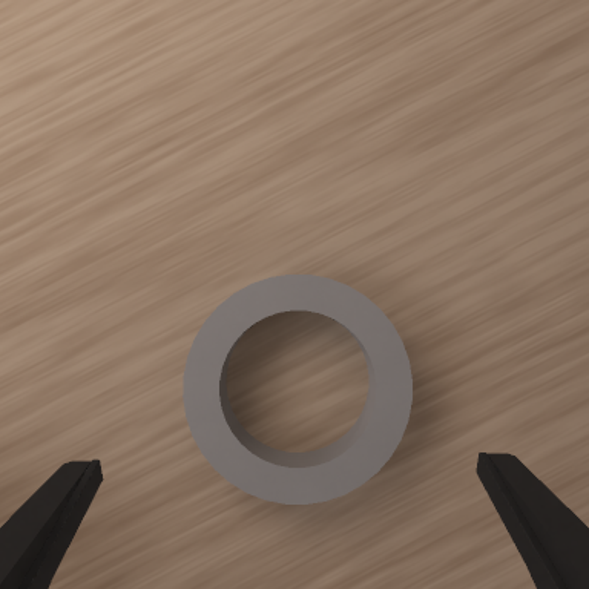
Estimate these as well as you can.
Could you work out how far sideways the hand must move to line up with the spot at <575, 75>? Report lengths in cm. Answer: right 15.6 cm
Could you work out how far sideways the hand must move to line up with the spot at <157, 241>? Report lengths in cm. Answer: left 7.0 cm
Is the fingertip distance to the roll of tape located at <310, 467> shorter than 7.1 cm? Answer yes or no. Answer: no
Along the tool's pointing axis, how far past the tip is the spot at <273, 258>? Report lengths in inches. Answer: 6.5 in
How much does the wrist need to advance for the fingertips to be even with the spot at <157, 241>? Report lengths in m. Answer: 0.169 m
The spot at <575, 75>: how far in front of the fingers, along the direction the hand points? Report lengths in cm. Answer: 19.7 cm
